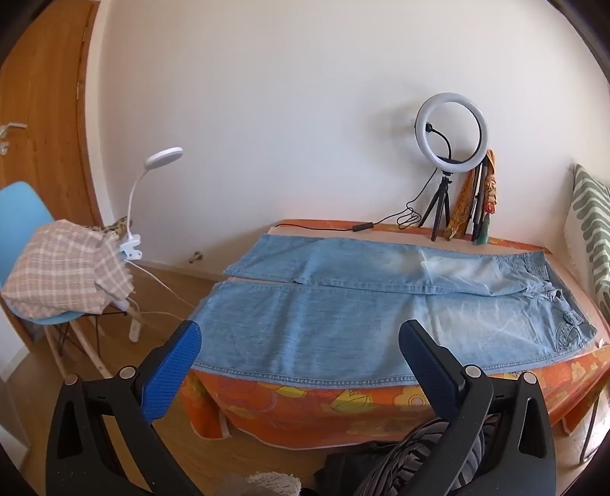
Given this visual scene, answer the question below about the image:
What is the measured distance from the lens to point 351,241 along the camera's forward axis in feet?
2.215

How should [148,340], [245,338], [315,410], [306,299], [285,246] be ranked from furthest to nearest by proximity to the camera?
1. [148,340]
2. [285,246]
3. [306,299]
4. [245,338]
5. [315,410]

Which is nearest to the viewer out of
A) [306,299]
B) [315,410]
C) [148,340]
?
[315,410]

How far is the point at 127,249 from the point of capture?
21.95 inches

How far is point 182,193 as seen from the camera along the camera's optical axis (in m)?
0.972

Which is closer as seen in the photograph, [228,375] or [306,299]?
[228,375]

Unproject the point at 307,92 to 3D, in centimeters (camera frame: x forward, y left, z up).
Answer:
(67.9, -0.9, 52.5)

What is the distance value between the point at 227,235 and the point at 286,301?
65.7 cm

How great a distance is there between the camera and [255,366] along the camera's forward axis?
32.9 cm

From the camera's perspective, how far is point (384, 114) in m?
0.658

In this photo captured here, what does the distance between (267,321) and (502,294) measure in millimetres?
541

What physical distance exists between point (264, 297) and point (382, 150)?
59.7 cm

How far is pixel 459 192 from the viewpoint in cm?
69.8

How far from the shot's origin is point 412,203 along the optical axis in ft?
2.515

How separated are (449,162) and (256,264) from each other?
2.143 ft

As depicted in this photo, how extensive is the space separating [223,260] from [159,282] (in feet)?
1.469

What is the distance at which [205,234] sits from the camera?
104.4 centimetres

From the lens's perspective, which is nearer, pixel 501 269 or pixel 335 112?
pixel 501 269

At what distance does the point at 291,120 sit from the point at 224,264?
721mm

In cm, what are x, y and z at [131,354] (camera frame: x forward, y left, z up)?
(68.1, 68.7, -41.7)

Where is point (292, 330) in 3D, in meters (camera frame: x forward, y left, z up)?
(0.389, 0.021, -0.140)

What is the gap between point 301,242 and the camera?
68.5 centimetres
